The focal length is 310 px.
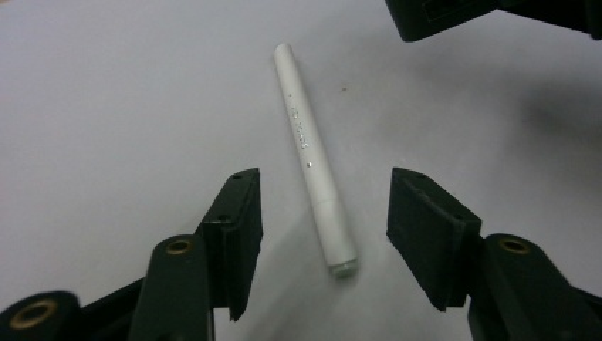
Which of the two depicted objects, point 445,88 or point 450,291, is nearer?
point 450,291

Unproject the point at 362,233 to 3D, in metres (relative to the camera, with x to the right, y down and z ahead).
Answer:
(0.027, 0.027, 0.135)

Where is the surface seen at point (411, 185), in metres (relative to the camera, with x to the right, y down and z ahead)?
(0.031, 0.004, 0.086)

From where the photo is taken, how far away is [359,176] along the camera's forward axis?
6.01 inches

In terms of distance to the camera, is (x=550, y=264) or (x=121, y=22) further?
(x=121, y=22)

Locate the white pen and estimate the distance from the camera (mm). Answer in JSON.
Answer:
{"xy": [313, 152], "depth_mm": 154}

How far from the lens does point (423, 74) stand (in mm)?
201

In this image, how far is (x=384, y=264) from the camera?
0.416 feet

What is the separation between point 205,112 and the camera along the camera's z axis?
17.8 centimetres

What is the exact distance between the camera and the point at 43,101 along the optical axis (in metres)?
0.182

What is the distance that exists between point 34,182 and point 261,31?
169 millimetres

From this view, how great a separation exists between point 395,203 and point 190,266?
0.061 meters

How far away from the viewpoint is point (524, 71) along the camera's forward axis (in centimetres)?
20.4

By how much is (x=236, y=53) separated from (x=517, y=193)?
18.7cm

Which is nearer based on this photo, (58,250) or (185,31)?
(58,250)

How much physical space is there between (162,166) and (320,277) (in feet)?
0.311

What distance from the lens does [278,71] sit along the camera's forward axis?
7.63 inches

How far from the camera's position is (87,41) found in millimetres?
220
